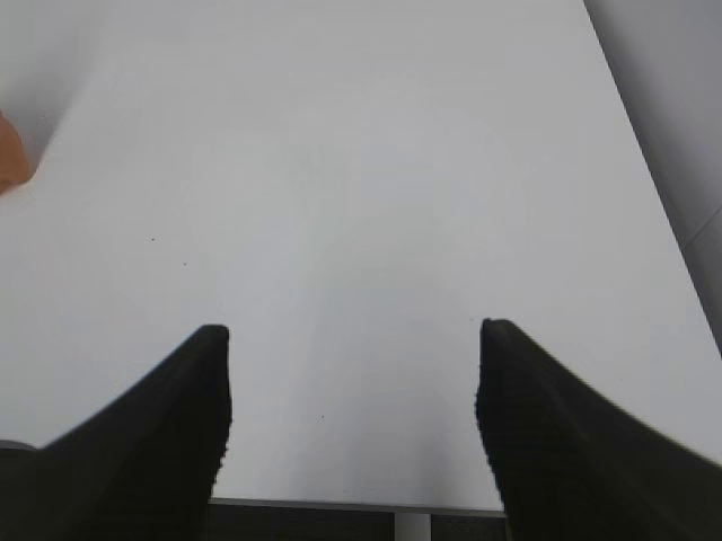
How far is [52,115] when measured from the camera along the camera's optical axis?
0.462 meters

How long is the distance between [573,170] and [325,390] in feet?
0.933

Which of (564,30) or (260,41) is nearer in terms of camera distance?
(260,41)

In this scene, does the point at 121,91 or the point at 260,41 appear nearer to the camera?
the point at 121,91

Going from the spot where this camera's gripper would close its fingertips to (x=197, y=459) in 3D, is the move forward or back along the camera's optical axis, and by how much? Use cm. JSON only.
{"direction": "back", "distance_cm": 2.3}

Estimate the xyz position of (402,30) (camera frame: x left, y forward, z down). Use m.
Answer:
(-0.040, 0.573, -0.226)

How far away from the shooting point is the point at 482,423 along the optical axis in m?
0.118

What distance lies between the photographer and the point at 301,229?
1.353 ft

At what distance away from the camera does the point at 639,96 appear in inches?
21.74

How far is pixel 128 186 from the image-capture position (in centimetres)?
42.4

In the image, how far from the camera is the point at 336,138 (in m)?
0.473

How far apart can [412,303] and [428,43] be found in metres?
0.309

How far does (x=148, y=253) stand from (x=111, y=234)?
0.032 meters

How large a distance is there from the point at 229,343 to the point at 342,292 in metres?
0.082

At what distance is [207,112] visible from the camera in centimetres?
47.9

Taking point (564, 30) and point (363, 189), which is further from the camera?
point (564, 30)

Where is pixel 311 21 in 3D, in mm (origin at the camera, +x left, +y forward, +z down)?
(53, 571, -234)

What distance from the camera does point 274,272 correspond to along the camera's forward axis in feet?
1.273

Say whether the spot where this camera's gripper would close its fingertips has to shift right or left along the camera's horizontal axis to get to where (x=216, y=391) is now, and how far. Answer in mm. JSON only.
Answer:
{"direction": "left", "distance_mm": 27}

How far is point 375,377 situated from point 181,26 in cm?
40.6

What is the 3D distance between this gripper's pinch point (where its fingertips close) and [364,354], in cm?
23.9

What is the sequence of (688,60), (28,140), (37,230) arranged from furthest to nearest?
(688,60) → (28,140) → (37,230)

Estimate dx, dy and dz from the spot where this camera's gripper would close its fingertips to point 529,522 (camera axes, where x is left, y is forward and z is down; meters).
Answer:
(-0.029, -0.027, 0.020)

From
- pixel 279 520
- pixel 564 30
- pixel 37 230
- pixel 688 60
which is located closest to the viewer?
pixel 279 520

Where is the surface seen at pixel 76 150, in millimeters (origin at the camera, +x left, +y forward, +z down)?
(227, 441, -79)

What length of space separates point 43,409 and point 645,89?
56.7cm

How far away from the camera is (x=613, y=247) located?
0.425 metres
